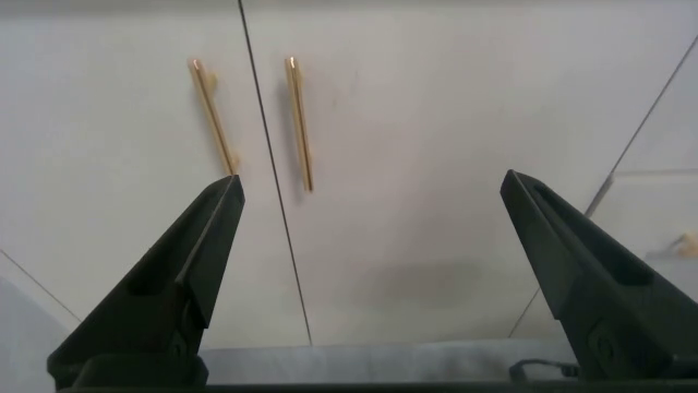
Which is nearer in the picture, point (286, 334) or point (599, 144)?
point (599, 144)

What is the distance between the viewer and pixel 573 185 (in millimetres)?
416

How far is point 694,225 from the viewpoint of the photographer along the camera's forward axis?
0.485 m

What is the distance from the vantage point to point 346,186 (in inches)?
15.78

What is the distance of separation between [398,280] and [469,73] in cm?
34.2

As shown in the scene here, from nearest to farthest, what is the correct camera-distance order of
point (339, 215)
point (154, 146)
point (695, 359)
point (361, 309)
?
point (695, 359)
point (154, 146)
point (339, 215)
point (361, 309)

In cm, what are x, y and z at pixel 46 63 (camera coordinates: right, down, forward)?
(-24.7, -11.0, 28.4)

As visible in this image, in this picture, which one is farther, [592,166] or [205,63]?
[592,166]

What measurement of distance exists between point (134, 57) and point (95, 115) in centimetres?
8.0

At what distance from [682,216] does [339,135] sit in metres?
0.482

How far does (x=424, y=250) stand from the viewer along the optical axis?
0.499 meters

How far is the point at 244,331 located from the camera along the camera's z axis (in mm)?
675

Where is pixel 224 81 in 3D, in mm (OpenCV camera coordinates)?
(-108, -101, 302)

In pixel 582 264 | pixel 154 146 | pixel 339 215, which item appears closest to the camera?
pixel 582 264

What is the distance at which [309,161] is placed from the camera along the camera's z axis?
1.162 ft

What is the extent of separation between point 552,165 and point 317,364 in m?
0.674

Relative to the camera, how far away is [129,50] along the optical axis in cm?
27.7

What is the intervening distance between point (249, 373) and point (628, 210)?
796 mm

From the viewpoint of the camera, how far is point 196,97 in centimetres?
31.2

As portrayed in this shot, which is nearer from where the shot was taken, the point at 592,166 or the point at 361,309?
the point at 592,166

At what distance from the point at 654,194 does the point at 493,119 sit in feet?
0.884

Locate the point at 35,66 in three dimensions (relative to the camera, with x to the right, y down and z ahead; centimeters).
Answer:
(-25.7, -10.9, 28.5)

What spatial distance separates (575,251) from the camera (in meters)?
0.089
